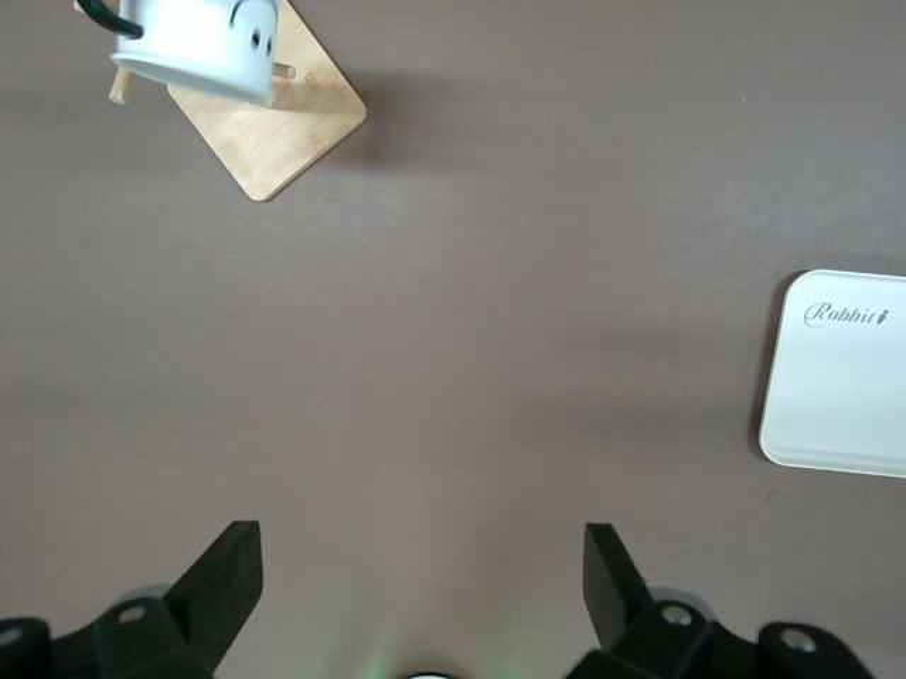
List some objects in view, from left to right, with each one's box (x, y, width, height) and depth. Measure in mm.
1. white mug: [78, 0, 201, 103]; 315 mm
2. wooden mug rack: [109, 0, 258, 201]; 581 mm
3. white plastic tray: [759, 270, 147, 207]; 605 mm

